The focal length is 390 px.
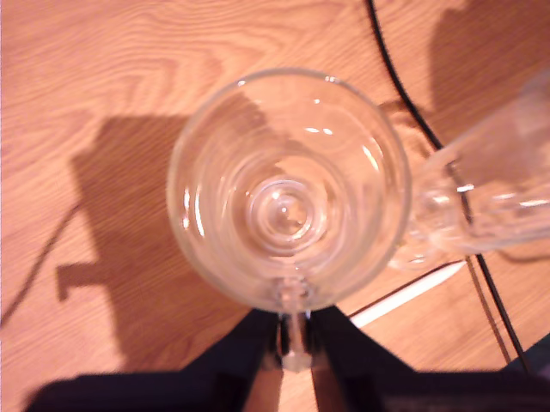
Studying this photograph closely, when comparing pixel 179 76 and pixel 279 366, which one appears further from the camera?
pixel 179 76

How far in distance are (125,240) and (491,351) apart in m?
0.26

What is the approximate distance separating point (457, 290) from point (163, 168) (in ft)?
0.71

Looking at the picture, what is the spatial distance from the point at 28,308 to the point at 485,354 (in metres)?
0.29

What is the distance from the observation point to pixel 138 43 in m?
0.26

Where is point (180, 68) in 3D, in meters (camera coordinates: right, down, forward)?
(-0.069, -0.097, 0.259)

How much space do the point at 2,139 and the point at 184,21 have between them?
0.445 feet

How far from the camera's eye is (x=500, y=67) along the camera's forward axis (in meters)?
0.30

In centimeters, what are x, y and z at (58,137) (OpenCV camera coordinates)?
(-13.8, -4.7, 23.9)

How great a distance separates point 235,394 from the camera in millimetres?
67

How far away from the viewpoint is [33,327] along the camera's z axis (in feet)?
0.73

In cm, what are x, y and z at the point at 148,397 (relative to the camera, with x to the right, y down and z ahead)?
(-1.9, 2.6, 5.4)

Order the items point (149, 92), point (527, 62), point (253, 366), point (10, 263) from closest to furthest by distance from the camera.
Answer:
point (253, 366), point (10, 263), point (149, 92), point (527, 62)

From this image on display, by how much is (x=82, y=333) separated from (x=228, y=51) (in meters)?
0.20

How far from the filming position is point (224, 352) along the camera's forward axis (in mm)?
87

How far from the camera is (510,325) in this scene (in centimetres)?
26.6

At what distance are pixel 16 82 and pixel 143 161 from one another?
0.09 meters

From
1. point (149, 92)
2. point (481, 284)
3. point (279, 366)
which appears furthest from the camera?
point (481, 284)

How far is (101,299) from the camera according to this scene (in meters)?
0.23

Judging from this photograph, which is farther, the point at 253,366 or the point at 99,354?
the point at 99,354

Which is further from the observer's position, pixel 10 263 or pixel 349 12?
pixel 349 12

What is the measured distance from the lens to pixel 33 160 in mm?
234

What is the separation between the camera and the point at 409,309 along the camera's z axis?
264 millimetres
